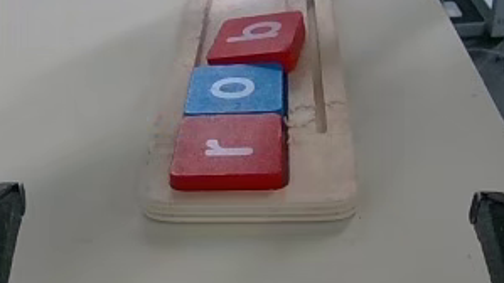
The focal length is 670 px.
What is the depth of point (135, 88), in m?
0.246
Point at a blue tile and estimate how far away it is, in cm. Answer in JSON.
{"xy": [236, 88], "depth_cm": 21.7}
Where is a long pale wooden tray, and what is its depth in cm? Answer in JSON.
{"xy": [322, 191], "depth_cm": 17.8}
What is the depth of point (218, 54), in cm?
23.6
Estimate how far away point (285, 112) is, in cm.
20.7
